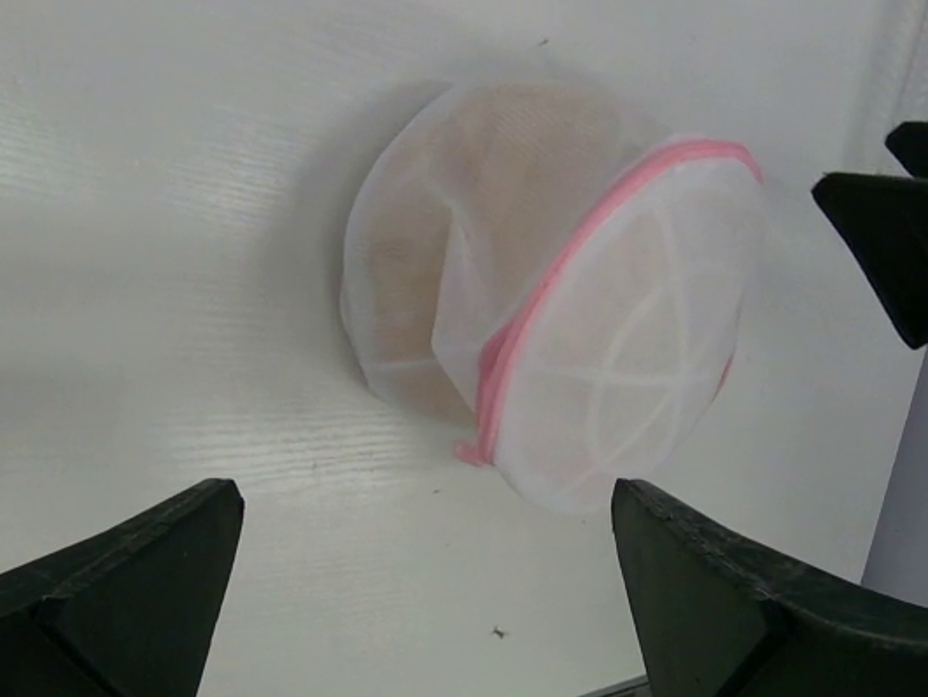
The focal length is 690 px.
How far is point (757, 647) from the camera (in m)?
0.08
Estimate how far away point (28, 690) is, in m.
0.07
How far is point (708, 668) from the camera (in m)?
0.10
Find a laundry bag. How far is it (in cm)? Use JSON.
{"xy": [554, 253], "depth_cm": 21.9}
